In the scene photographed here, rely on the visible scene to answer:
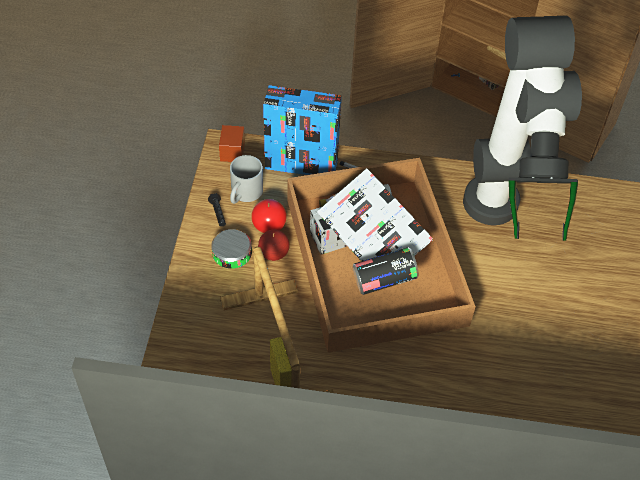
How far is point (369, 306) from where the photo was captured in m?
2.084

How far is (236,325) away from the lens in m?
2.052

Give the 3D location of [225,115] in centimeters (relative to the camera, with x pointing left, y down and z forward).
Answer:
(33.3, -43.9, 354.6)

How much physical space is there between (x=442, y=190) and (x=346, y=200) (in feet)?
0.924

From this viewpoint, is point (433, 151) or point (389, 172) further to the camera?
point (433, 151)

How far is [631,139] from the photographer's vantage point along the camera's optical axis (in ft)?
11.577

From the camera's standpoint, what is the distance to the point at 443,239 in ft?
6.971

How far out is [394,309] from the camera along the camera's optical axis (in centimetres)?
208.1

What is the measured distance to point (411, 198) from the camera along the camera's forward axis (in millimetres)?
2257

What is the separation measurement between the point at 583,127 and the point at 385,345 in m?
1.629

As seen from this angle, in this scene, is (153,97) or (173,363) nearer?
(173,363)

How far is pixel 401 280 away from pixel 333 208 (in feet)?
0.719

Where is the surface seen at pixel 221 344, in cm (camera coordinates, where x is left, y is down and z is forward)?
(19.8, 21.0, 202.4)

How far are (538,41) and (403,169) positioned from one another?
1.769 ft

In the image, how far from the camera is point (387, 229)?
2083mm

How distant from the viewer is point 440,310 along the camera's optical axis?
199.7 cm

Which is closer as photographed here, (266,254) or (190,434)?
(190,434)
